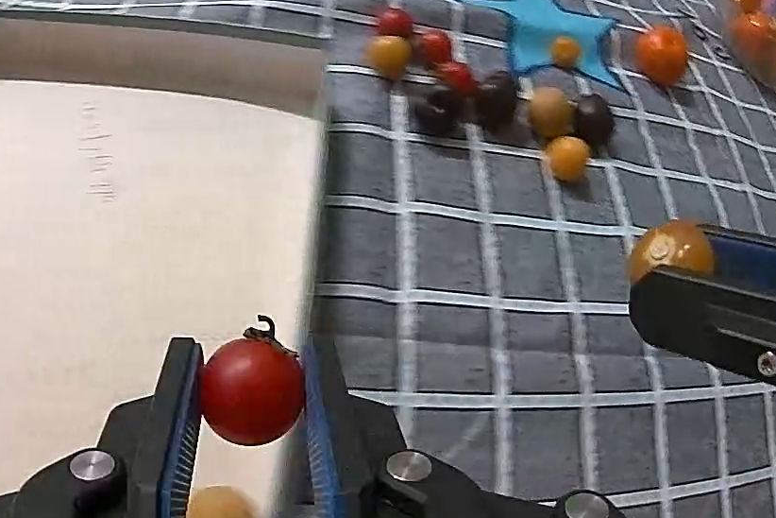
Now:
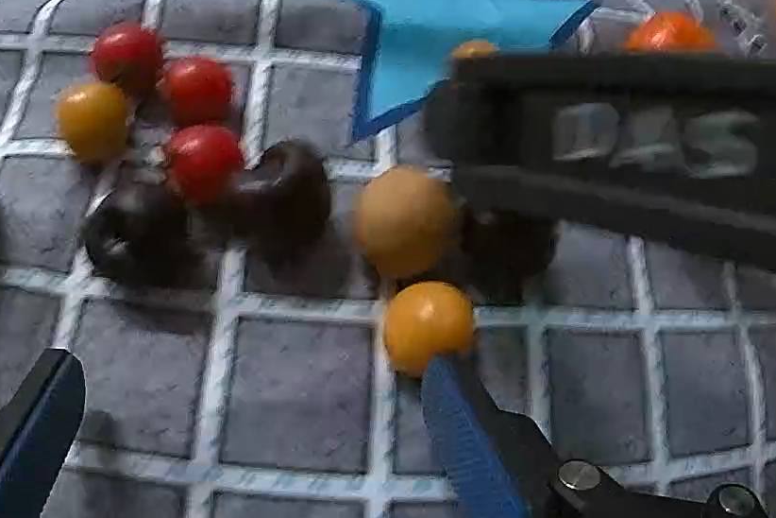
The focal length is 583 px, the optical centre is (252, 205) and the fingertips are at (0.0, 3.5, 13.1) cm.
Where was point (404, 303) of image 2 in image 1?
[557, 145]
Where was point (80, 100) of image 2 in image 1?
[384, 45]
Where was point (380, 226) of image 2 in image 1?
[544, 110]
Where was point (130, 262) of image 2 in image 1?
[443, 120]
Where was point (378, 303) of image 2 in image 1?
[540, 150]
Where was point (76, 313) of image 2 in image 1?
[405, 147]
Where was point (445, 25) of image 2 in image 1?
[545, 27]
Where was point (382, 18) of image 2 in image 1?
[515, 21]
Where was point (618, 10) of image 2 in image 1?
[631, 25]
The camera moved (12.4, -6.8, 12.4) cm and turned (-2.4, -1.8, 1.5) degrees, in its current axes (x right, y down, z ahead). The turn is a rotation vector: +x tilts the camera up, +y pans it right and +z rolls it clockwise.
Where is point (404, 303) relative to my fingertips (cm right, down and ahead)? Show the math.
Match in image 1: (557, 145)
Lens distortion: too large to triangulate
Estimated depth: about 12.5 cm
Right of the camera: about 3.4 cm
Down from the camera: about 2.2 cm
Offset = (right, down, depth) - fingertips = (3.4, 2.2, 12.5) - (0.0, 3.5, 13.1) = (3.4, -1.3, -0.6) cm
Between the fingers? maybe
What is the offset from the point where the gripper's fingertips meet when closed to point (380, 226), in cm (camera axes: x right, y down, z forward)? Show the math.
Match in image 1: (544, 110)
Lens distortion: too large to triangulate
Estimated depth: about 13.3 cm
Right of the camera = (x - centre x) * depth / focal length = (380 - 252) * 13.3 / 583 = 2.9 cm
Down from the camera = (y - centre y) * depth / focal length = (226 - 205) * 13.3 / 583 = 0.5 cm
Offset = (right, down, depth) - fingertips = (2.9, 0.5, 13.3) - (0.0, 3.5, 13.1) = (2.9, -3.0, 0.2) cm
Between the fingers? no
